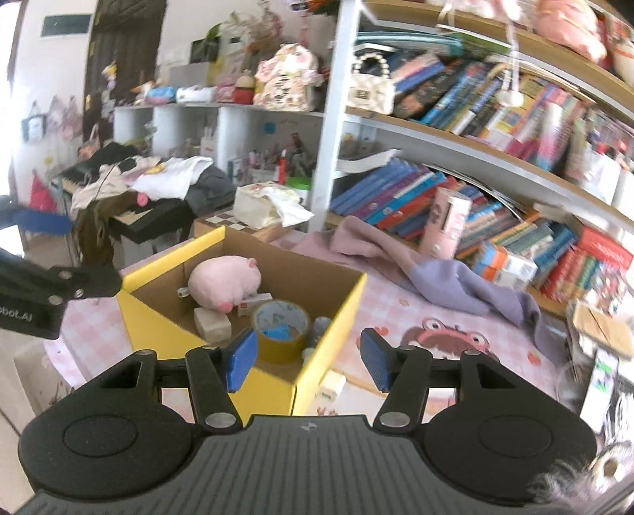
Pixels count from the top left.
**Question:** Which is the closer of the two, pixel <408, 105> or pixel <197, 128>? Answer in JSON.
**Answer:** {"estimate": "pixel <408, 105>"}

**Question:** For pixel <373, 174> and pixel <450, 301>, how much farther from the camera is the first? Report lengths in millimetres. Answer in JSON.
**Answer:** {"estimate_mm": 172}

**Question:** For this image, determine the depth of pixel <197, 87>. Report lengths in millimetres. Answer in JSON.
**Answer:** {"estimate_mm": 880}

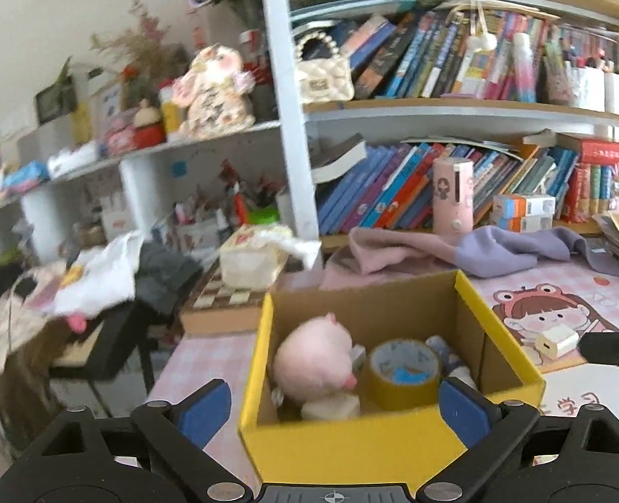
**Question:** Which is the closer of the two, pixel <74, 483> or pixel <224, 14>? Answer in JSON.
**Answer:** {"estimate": "pixel <74, 483>"}

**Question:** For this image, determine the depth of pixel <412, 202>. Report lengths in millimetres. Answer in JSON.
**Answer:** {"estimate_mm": 767}

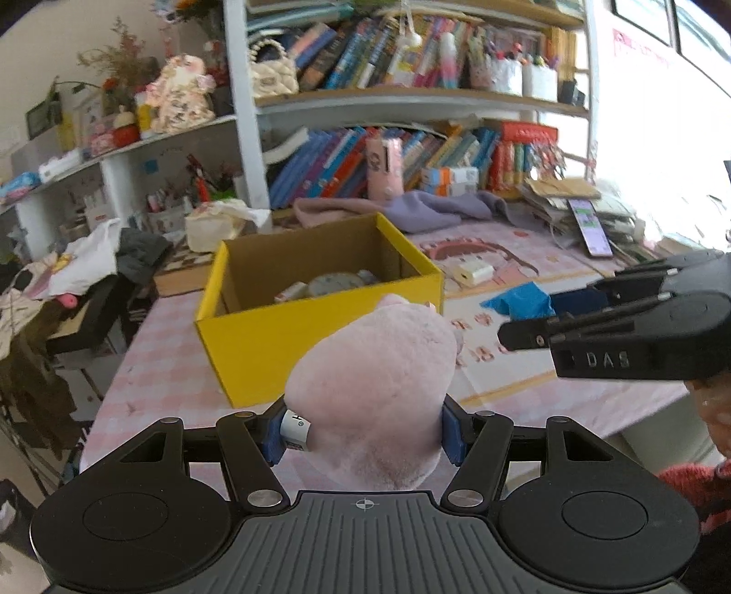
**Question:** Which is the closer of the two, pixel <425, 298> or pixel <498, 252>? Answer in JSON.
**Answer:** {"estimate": "pixel <425, 298>"}

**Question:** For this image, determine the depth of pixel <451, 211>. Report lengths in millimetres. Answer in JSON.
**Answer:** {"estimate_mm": 761}

